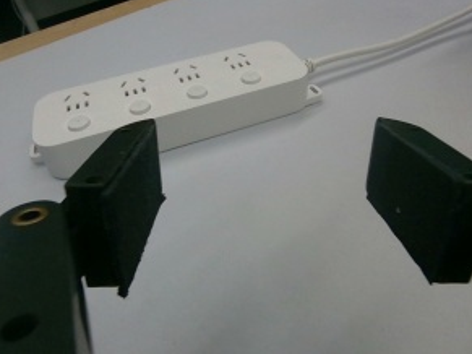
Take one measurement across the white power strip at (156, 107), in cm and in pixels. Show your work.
Actual size ~ 19.8 cm
Edges: (34, 142), (306, 66)
Size in the image = sqrt((306 - 34)**2 + (142 - 66)**2) = 282 px
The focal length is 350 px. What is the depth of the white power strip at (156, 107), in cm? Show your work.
Depth = focal length * actual size / size in the image = 350 * 19.8 / 282 = 24.6 cm
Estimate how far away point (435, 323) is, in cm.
15.7
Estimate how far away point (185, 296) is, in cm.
17.5
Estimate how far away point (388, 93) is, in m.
0.290
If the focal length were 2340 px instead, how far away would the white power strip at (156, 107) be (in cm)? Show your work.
Depth = focal length * actual size / size in the image = 2340 * 19.8 / 282 = 164.3 cm
